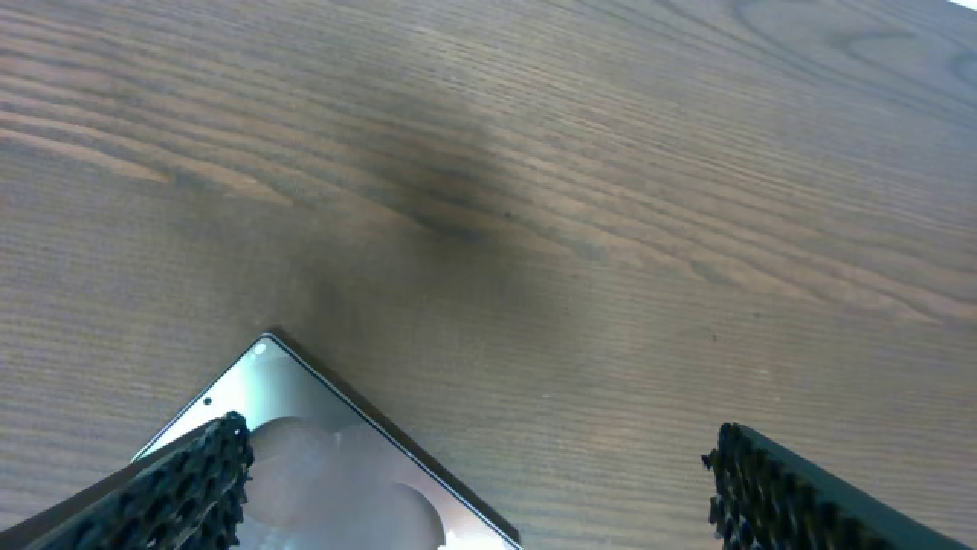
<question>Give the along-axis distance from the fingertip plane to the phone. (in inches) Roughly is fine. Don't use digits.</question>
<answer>Three inches.</answer>
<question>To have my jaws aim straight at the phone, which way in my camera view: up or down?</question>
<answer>Down.</answer>
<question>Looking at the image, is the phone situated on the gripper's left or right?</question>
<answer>Left.</answer>
